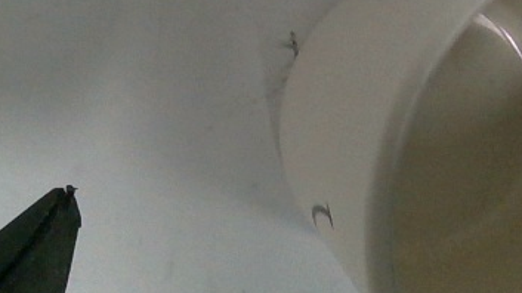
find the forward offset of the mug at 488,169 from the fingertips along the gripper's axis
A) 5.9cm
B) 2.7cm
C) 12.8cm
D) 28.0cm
A
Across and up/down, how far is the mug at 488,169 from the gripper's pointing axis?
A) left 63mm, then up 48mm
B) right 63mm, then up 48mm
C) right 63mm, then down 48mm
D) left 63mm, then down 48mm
C
